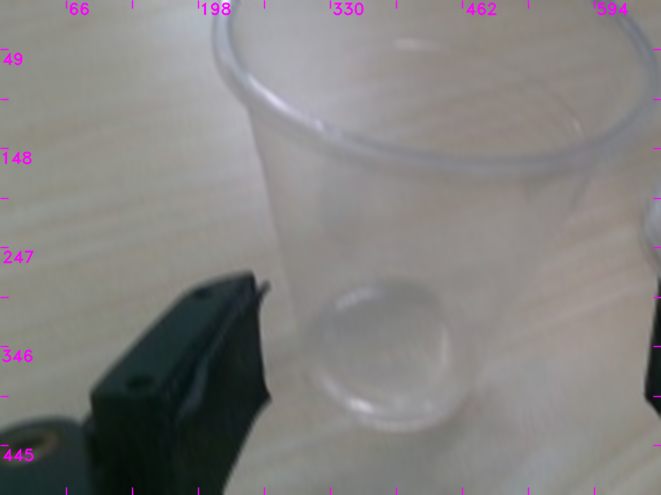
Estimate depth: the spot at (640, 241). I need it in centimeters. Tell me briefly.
Roughly 19.5 cm from the viewpoint.
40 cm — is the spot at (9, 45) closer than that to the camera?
yep
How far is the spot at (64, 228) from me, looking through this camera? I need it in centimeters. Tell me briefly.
Roughly 19.5 cm.
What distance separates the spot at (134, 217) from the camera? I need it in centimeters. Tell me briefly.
Close to 19.9 cm.
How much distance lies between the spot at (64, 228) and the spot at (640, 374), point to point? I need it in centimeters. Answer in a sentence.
My estimate is 17.7 cm.
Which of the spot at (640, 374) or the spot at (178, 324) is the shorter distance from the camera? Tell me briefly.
Going with the spot at (178, 324).
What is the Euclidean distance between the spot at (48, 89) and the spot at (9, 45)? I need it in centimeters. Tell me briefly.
About 3.7 cm, straight-line.
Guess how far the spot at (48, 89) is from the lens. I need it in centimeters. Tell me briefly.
Looks like 24.3 cm.
